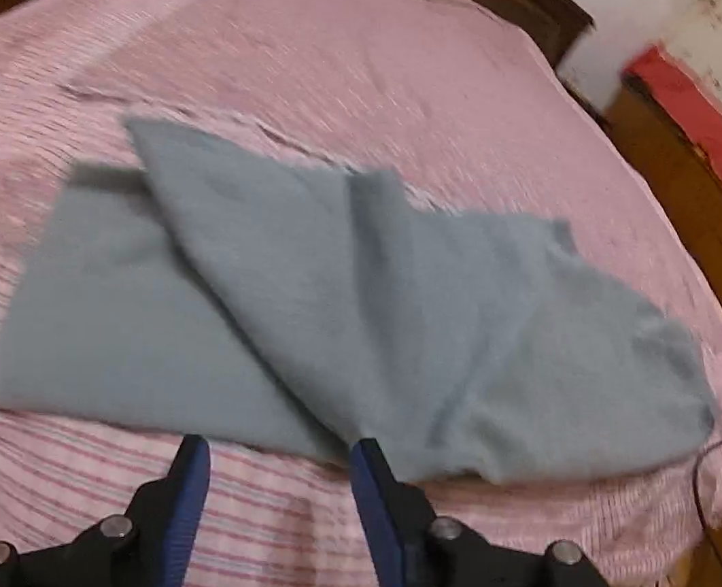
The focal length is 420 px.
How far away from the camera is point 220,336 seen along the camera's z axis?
17.0 centimetres

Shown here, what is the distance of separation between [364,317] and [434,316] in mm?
44

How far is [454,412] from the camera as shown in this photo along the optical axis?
19.6cm

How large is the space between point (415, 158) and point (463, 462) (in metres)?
0.274

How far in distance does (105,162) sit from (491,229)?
27.0 cm

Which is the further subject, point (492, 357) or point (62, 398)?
point (492, 357)

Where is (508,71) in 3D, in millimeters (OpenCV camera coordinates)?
(484, -682, 1107)

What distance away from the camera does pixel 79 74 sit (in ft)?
0.834

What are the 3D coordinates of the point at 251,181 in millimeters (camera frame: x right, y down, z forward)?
(-54, -58, 204)

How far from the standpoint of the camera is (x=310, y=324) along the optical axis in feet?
0.592

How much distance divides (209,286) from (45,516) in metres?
0.122

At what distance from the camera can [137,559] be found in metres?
0.057

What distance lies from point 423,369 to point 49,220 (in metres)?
0.204

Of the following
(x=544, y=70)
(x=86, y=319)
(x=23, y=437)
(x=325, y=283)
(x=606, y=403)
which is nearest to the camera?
(x=23, y=437)

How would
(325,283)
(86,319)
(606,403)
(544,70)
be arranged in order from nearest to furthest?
(86,319) < (325,283) < (606,403) < (544,70)

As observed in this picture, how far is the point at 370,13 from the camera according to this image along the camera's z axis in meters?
0.819

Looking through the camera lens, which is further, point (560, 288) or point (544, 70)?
point (544, 70)

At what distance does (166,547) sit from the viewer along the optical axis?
6.2 centimetres

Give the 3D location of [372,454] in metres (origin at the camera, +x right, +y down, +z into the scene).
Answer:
(0.004, 0.042, 0.104)

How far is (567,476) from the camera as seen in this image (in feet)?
0.719

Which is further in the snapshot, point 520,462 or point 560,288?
point 560,288

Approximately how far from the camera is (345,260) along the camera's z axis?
21.1 centimetres

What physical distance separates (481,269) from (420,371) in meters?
0.104
